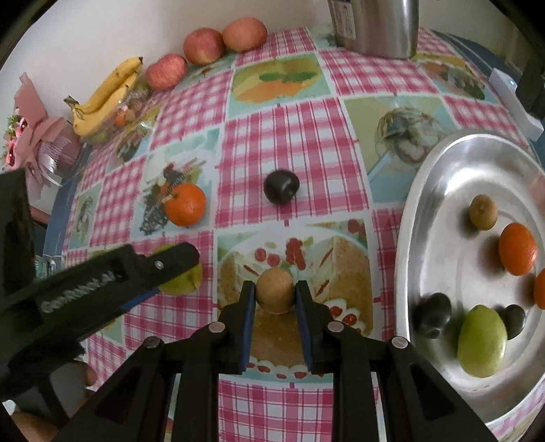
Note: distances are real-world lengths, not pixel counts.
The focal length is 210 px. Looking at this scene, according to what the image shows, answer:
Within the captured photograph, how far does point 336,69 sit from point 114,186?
0.34 meters

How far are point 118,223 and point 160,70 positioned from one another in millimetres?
272

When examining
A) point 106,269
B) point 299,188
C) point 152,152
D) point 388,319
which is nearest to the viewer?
point 106,269

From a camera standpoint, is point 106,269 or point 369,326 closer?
point 106,269

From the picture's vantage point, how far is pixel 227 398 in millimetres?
122

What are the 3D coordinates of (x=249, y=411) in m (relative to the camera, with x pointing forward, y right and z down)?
(0.114, -0.018, 0.146)

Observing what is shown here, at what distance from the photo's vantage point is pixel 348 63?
0.20 metres

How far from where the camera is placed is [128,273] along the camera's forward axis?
0.225ft

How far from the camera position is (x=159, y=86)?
0.29 meters

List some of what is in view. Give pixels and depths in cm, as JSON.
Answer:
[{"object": "dark plum", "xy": [281, 186], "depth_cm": 14.6}, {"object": "small round tan fruit", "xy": [274, 290], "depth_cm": 10.9}, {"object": "steel tray", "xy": [444, 161], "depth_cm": 10.7}]

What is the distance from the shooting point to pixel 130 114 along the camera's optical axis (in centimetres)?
30.3

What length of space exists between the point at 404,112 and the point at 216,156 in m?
0.19

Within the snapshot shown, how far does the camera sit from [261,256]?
154mm

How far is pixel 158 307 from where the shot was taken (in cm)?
16.7

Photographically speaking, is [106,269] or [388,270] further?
[388,270]

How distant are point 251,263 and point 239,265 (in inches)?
0.40

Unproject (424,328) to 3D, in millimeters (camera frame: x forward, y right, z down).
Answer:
(89, 89, 61)

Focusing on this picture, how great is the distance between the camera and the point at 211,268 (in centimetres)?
16.4
